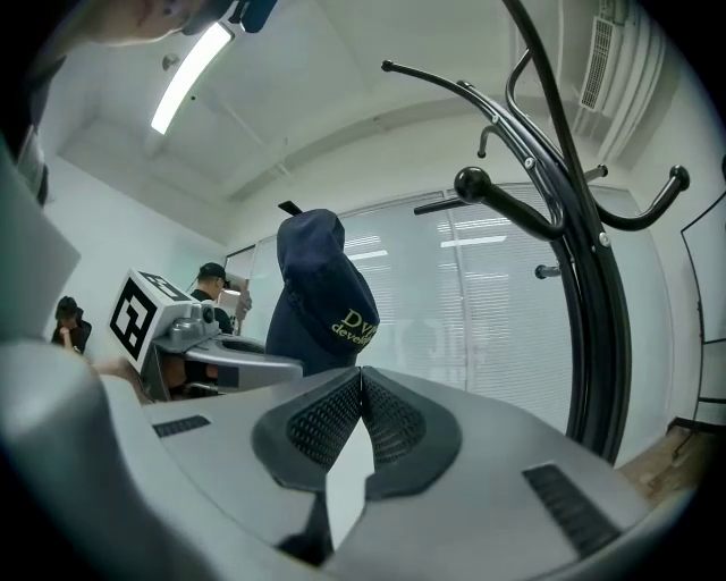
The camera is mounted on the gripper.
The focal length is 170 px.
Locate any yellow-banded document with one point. This photo doesn't show any yellow-banded document.
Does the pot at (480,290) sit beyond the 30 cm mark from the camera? I don't see a pot.
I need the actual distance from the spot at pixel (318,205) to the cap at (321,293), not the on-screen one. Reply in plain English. From the spot at pixel (318,205) to the cap at (321,293) it is 180 cm.
